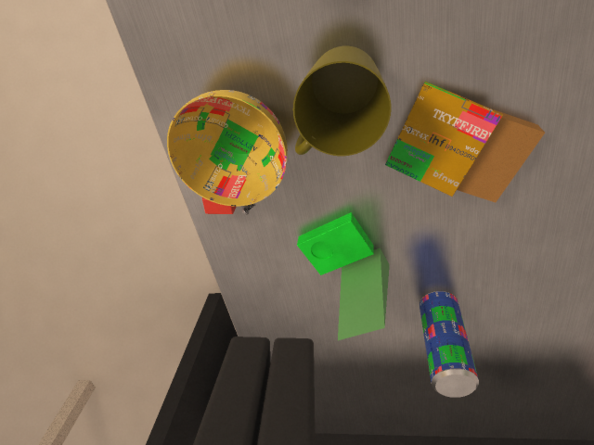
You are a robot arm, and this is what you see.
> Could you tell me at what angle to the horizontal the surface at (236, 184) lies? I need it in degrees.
63
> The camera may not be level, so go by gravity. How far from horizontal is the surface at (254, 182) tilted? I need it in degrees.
62
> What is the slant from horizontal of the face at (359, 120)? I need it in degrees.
85
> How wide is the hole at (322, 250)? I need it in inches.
1
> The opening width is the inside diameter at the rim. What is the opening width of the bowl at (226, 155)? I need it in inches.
5
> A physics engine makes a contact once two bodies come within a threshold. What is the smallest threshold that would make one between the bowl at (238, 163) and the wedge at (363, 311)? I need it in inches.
6
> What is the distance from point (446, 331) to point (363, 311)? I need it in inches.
5
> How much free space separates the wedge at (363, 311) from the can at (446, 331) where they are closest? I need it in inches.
3
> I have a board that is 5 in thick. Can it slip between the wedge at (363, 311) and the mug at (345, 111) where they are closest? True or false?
true
